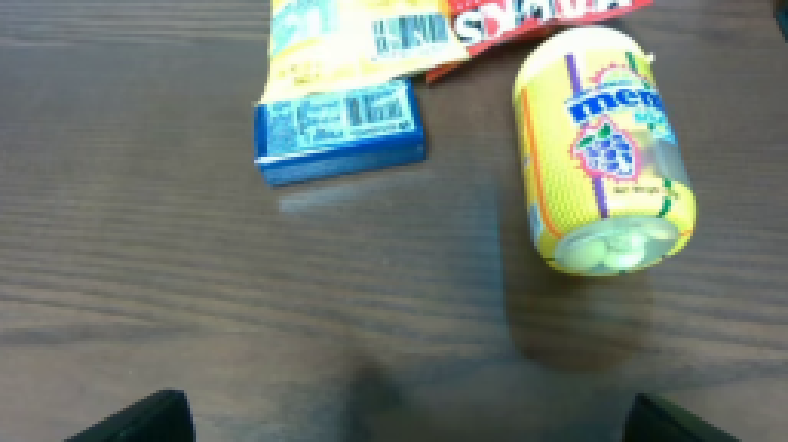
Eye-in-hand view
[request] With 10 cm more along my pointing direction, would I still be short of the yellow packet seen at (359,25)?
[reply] yep
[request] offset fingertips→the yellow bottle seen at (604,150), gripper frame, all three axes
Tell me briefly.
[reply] Shift 6.7 cm to the right, 3.3 cm up and 8.5 cm forward.
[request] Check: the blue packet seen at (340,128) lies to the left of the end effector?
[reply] yep
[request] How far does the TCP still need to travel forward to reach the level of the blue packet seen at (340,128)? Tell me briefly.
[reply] Close to 14.7 cm.
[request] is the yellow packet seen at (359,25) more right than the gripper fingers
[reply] nope
